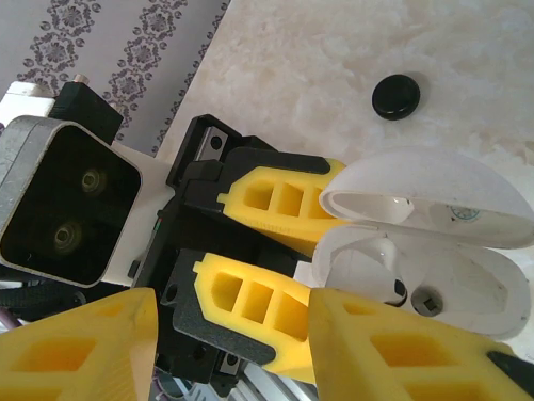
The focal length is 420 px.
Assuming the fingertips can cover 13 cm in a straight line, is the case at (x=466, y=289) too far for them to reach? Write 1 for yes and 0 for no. 0
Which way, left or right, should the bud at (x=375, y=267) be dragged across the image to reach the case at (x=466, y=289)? right
